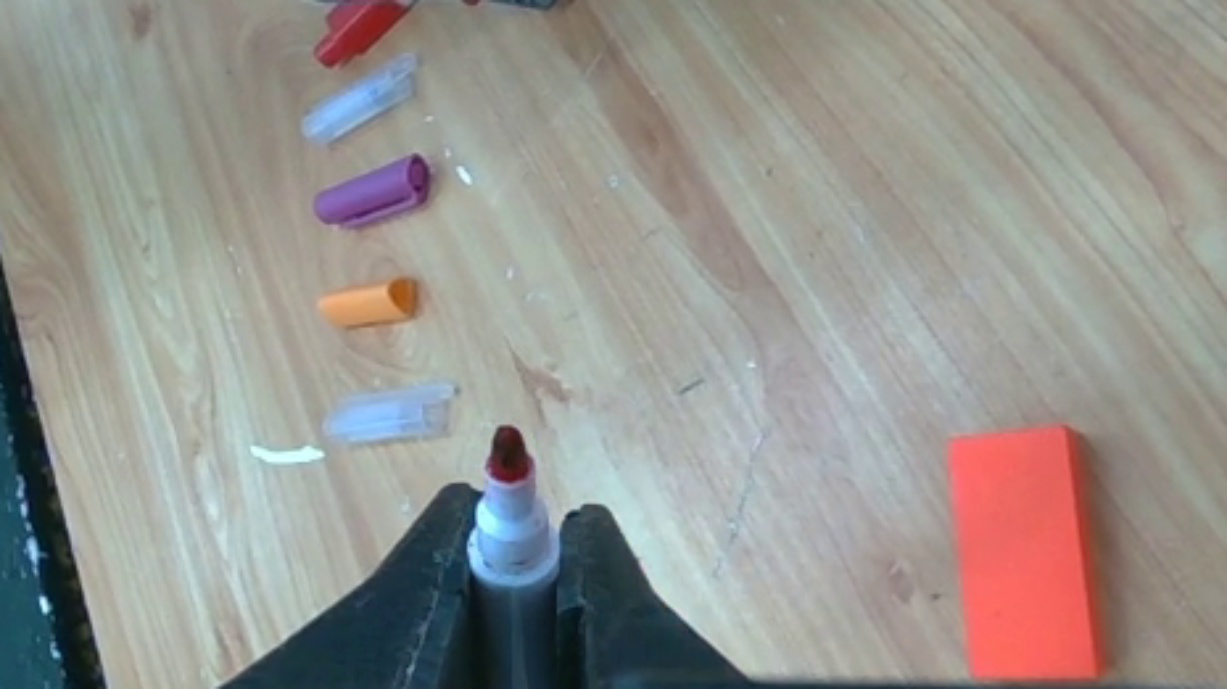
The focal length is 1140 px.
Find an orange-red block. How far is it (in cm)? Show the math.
Location: (1014, 471)
Endpoints: (959, 563), (1088, 550)
Size in the image = sqrt((1088 - 959)**2 + (563 - 550)**2) = 130 px
Actual size ~ 2.5 cm
Depth = focal length * actual size / size in the image = 1140 * 2.5 / 130 = 21.9 cm
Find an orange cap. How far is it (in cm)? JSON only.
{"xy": [376, 304], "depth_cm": 34.4}
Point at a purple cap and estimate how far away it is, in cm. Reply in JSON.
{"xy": [383, 191], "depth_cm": 34.9}
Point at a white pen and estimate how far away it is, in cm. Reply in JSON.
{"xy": [515, 542], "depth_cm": 11.2}
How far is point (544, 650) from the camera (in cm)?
11.8
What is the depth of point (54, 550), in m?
0.430
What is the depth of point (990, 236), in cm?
25.5
